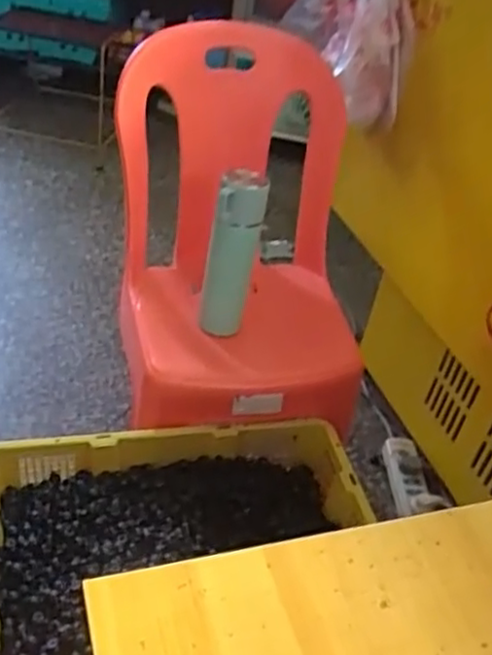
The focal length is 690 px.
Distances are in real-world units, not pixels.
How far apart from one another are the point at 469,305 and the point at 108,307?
0.77m

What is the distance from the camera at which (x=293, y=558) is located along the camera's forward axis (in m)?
0.46

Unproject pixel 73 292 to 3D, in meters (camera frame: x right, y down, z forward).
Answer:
(-0.378, -0.077, 1.495)

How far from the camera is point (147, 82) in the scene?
97.0 centimetres

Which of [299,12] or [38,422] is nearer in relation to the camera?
[299,12]

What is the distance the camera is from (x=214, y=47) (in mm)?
977

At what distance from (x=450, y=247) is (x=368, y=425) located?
14.58 inches

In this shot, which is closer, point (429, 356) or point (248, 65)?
point (248, 65)

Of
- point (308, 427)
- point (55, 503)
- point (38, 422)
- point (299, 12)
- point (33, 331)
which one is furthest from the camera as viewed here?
point (33, 331)

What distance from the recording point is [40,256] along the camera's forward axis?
1597 millimetres

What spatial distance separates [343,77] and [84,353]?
70.9cm

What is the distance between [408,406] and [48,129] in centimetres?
131.0

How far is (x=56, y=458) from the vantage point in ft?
2.89

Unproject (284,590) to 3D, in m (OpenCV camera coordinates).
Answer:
(0.025, 0.169, 0.442)

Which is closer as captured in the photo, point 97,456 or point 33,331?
point 97,456

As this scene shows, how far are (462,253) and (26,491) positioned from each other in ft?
2.92

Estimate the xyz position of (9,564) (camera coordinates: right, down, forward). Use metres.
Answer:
(-0.274, 0.275, 0.781)

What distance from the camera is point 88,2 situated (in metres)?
2.13

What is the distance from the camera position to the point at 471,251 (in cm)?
130.5

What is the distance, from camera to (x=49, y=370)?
1304mm

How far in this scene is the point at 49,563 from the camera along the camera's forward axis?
789mm

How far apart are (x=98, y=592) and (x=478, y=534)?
0.26m

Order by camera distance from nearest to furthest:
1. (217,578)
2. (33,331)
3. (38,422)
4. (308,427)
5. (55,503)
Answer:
(217,578)
(55,503)
(308,427)
(38,422)
(33,331)
